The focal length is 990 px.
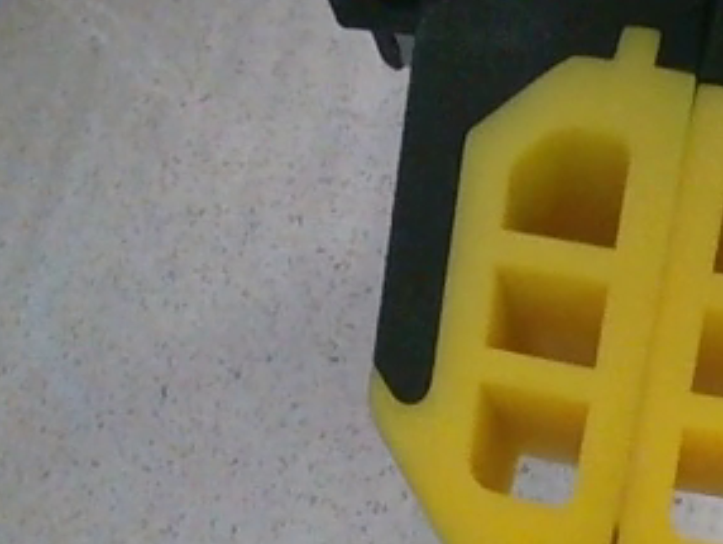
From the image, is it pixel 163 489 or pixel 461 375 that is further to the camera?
pixel 163 489

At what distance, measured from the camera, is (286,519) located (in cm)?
39.4

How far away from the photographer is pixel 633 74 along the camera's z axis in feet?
0.286

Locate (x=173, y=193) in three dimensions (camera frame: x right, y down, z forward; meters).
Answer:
(-0.098, -0.040, 0.550)

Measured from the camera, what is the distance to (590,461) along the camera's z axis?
87 mm

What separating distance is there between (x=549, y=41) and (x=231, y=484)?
356 mm

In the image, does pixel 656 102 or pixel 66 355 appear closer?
pixel 656 102

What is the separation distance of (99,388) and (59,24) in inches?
12.83

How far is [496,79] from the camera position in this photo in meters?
0.091

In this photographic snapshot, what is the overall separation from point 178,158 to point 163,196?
25 mm

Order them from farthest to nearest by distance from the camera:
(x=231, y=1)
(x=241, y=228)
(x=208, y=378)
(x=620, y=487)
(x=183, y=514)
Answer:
(x=231, y=1) > (x=241, y=228) > (x=208, y=378) > (x=183, y=514) > (x=620, y=487)

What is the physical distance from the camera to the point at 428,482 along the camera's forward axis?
0.300 feet

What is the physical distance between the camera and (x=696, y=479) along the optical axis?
9.5 centimetres

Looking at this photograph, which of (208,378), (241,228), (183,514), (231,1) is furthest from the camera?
(231,1)

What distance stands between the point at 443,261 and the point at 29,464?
17.96 inches

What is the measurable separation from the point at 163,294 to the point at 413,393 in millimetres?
432

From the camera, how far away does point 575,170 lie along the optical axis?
9.3 cm

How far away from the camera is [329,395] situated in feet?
1.359

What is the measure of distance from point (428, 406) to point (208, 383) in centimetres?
37.8

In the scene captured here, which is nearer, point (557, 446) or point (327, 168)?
point (557, 446)

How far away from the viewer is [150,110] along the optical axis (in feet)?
1.984

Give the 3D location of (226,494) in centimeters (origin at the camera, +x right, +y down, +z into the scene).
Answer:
(-5.6, 9.4, 41.9)

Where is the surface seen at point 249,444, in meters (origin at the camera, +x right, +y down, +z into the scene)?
(-0.047, 0.074, 0.427)
